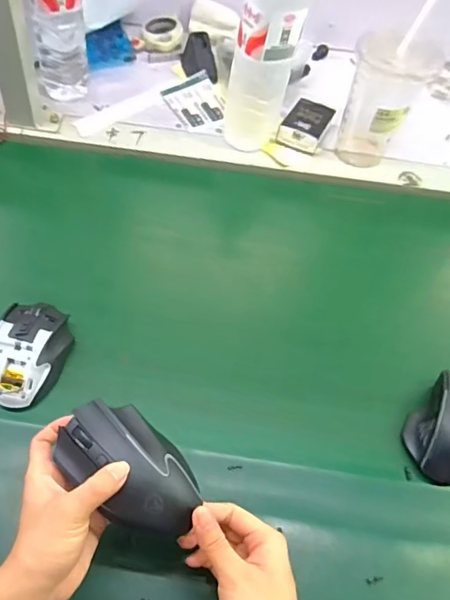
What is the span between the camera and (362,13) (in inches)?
34.25

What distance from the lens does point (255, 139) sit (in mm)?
718

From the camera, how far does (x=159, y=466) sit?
325mm

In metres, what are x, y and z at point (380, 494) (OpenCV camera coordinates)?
(0.141, 0.182, 0.441)

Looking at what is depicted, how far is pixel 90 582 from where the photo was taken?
34.6 centimetres

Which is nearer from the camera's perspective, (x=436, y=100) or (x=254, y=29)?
(x=254, y=29)

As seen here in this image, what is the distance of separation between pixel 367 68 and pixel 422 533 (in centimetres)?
51.6

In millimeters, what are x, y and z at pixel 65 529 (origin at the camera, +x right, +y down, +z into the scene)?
(-105, 151, 284)

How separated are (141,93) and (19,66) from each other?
177 mm

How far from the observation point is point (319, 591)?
38.1cm

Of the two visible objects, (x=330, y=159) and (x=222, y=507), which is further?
(x=330, y=159)

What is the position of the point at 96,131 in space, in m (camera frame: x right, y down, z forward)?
(-0.176, -0.207, 0.692)

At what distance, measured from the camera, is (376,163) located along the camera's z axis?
733 mm

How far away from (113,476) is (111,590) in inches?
4.98

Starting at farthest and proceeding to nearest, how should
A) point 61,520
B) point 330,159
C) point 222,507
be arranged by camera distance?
point 330,159, point 222,507, point 61,520

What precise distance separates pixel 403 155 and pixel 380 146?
0.03m

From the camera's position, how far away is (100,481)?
0.973ft

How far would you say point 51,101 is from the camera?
0.73 m

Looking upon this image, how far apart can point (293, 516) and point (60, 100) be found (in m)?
0.63

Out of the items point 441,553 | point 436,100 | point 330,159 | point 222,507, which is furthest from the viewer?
point 436,100

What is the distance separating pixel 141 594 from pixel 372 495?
0.23 metres

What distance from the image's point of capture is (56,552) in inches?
10.98
